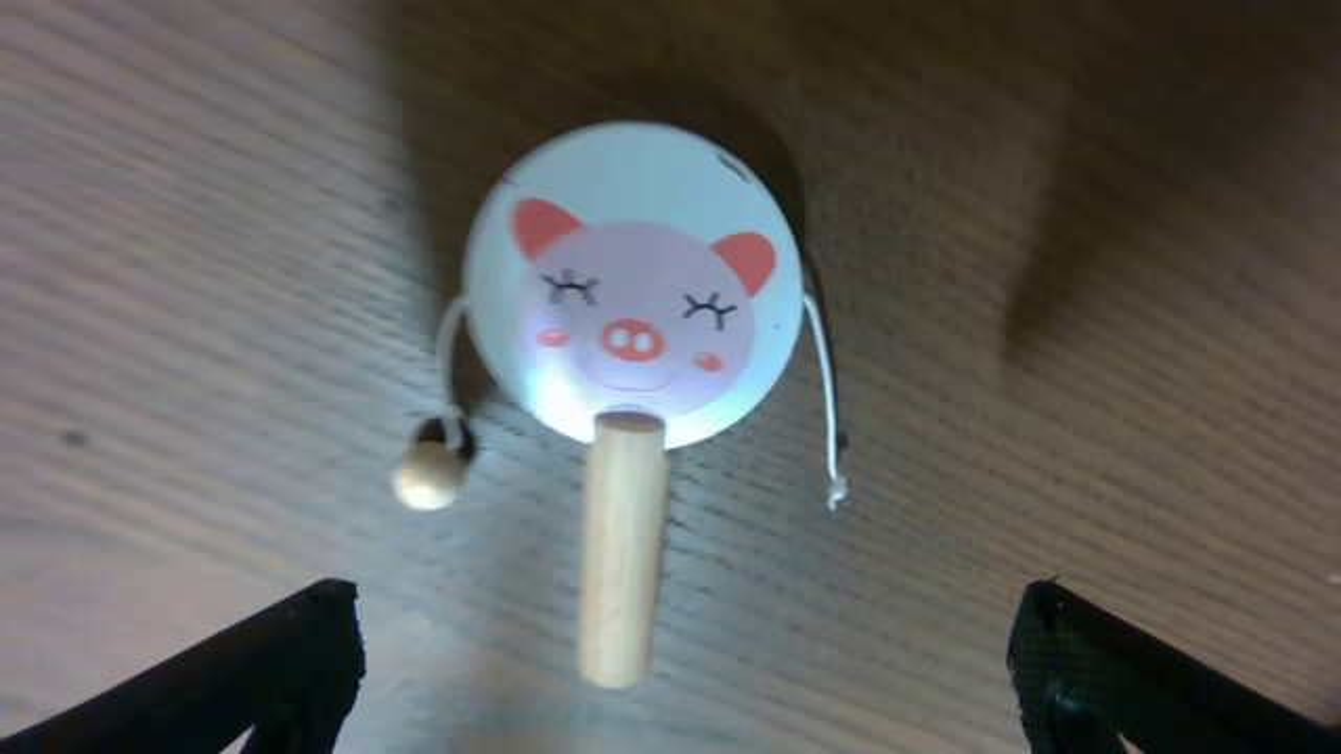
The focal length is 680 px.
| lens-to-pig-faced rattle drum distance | 10.0 cm |
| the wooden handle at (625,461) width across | 1.3 cm |
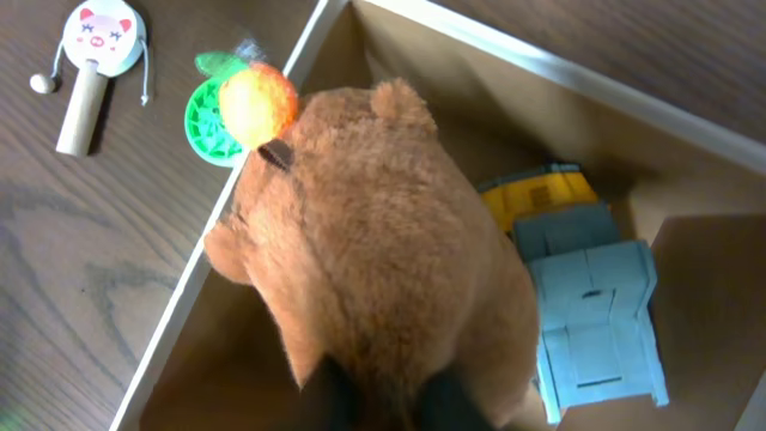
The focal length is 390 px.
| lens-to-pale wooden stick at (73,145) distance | 23.6 cm |
